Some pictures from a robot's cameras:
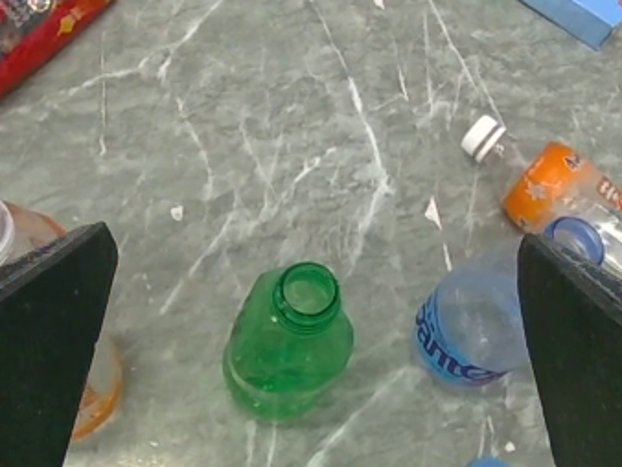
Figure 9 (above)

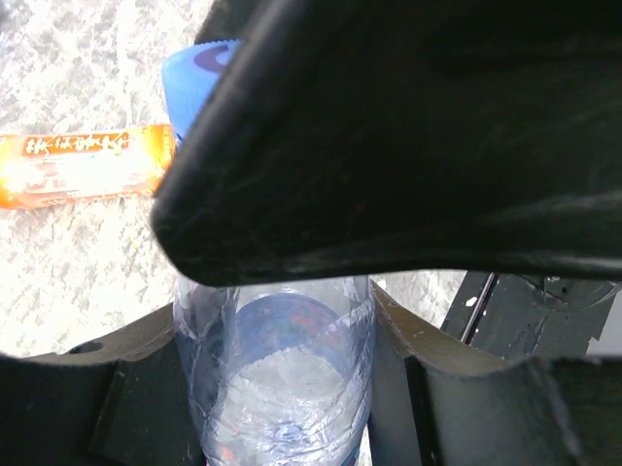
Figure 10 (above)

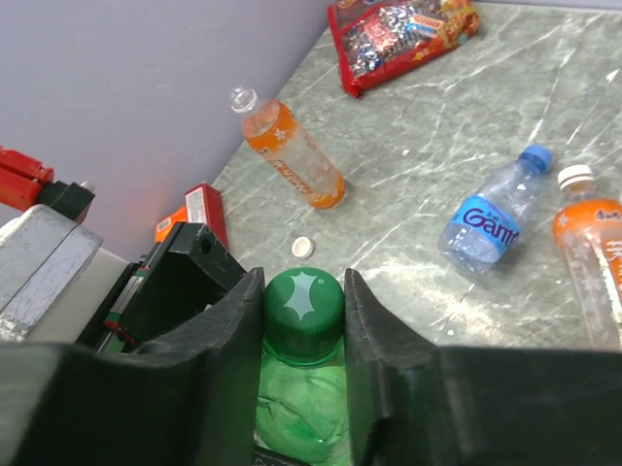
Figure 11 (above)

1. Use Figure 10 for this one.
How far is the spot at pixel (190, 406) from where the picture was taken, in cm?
9.1 centimeters
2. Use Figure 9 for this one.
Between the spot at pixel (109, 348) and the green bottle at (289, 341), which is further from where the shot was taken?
The spot at pixel (109, 348)
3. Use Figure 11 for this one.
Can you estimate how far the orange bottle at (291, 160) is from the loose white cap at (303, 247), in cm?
14.6 centimeters
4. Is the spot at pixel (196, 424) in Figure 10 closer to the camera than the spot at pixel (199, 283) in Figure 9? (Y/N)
Y
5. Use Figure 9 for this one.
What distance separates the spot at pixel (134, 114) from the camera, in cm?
50.7 centimeters
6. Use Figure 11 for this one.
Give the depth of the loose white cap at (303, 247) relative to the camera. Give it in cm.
56.3 centimeters
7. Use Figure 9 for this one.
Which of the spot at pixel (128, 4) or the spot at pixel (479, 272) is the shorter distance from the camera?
The spot at pixel (479, 272)
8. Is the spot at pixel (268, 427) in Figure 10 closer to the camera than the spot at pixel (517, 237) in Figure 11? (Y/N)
Y
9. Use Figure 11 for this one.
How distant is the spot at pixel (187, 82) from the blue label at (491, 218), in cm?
54.0 centimeters
